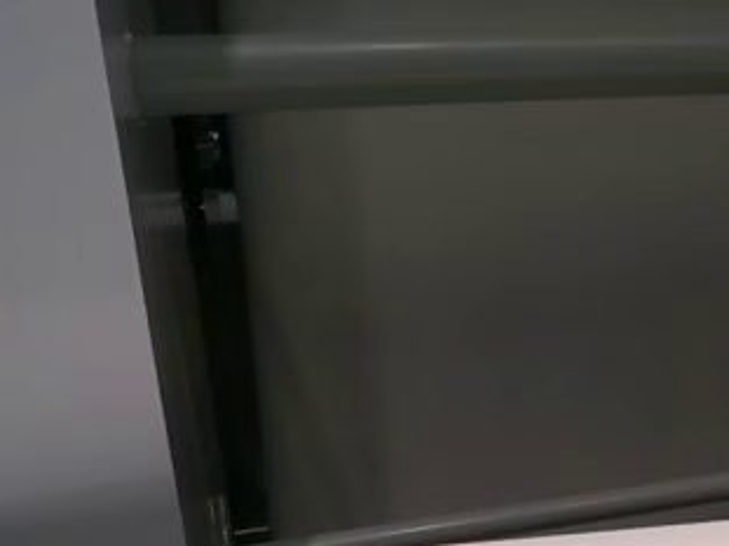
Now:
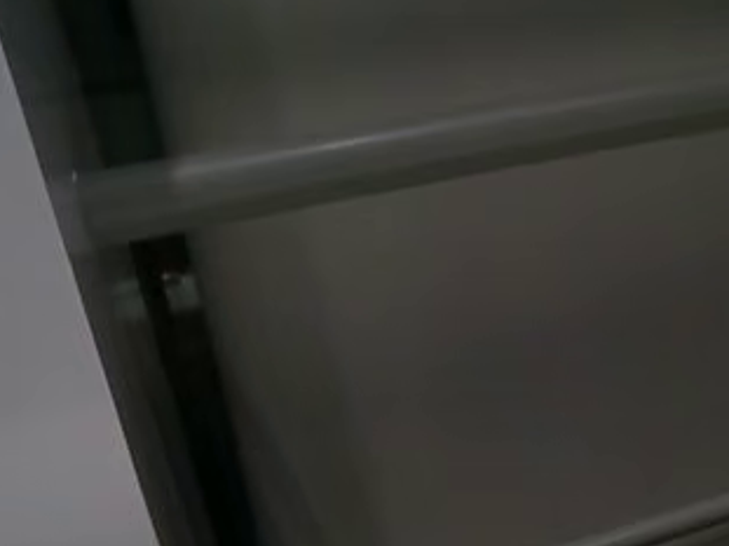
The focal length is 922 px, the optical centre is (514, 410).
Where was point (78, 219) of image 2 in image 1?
[128, 79]
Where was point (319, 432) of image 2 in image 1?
[338, 348]
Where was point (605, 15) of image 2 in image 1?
out of view
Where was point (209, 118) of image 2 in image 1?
[270, 11]
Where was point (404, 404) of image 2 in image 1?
[426, 332]
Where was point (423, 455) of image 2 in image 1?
[438, 388]
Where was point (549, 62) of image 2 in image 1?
[623, 4]
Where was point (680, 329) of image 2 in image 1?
[714, 298]
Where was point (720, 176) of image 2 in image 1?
out of view
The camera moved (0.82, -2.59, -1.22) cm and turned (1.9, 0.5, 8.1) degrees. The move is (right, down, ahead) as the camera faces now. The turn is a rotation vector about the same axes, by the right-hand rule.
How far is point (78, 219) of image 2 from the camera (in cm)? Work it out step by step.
Match in image 1: (128, 79)
Lens distortion: small
With the camera's turn undone = (128, 79) rotated by (-1.9, -0.5, -8.1) degrees = (82, 169)
Disparity in y = 169 - 219 = -50 px
Pixels from centre = 169 - 410 = -241 px
Depth = (focal length * move down - pixels from centre * move ahead) / disparity = (922 * (-2.59) - (-241) * (-1.22)) / (-50) = (-2387.98 - 294.02) / (-50) = -2682 / (-50) = 53.6 cm
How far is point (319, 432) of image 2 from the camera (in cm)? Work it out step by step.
Match in image 1: (338, 348)
Lens distortion: small
With the camera's turn undone = (338, 348) rotated by (-1.9, -0.5, -8.1) degrees = (325, 404)
Disparity in y = 404 - 432 = -28 px
Pixels from centre = 404 - 410 = -6 px
Depth = (focal length * move down - pixels from centre * move ahead) / disparity = (922 * (-2.59) - (-6) * (-1.22)) / (-28) = (-2387.98 - 7.32) / (-28) = -2395.3 / (-28) = 85.5 cm
